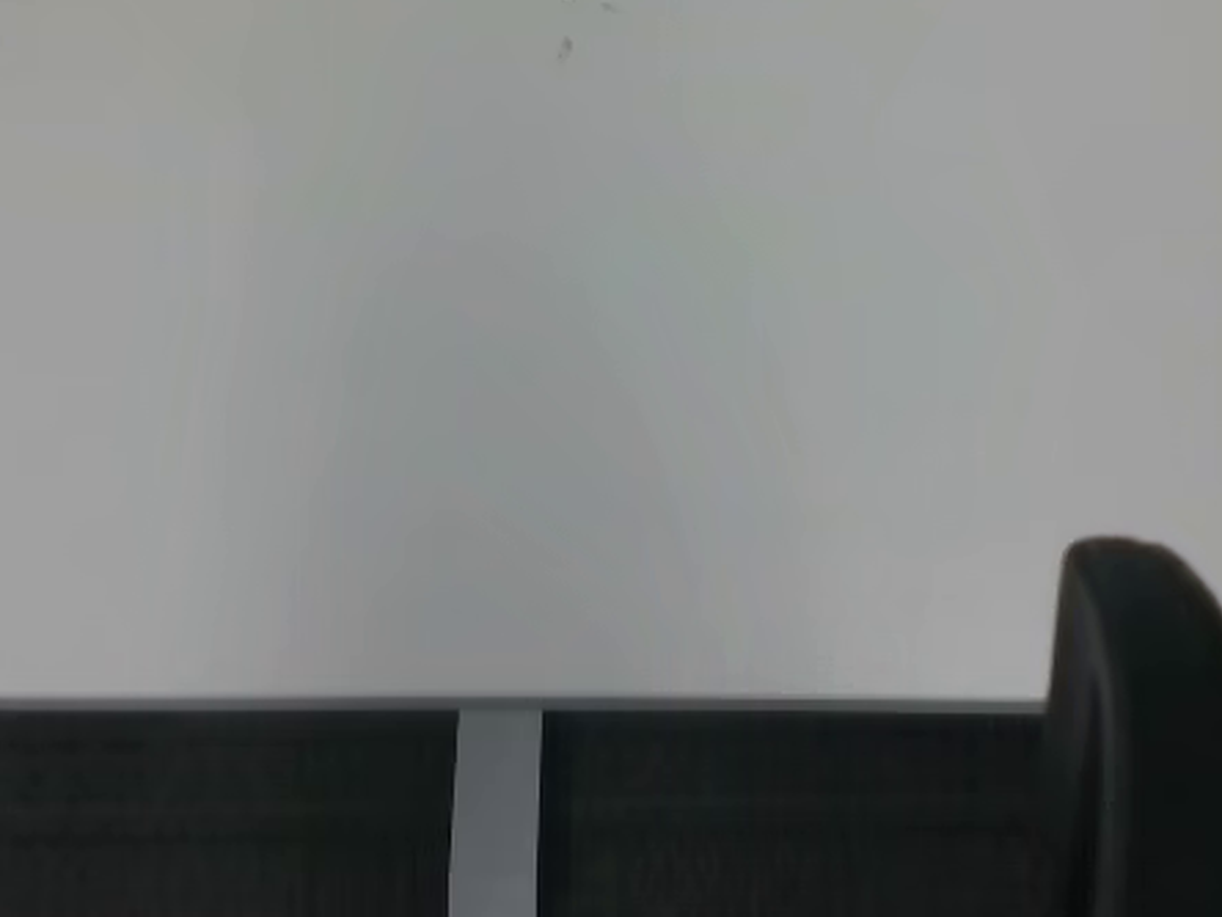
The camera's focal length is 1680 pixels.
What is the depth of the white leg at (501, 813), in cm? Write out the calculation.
Physical span ≈ 6.2 cm
Endpoints: (452, 812), (537, 815)
Apparent span = √((537 - 452)² + (815 - 812)²) = 85 px
Distance = focal length × physical span / apparent span = 1680 × 6.2 / 85 = 122.5 cm
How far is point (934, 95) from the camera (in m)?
0.54
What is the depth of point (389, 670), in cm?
46.6
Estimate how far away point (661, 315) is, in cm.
51.0
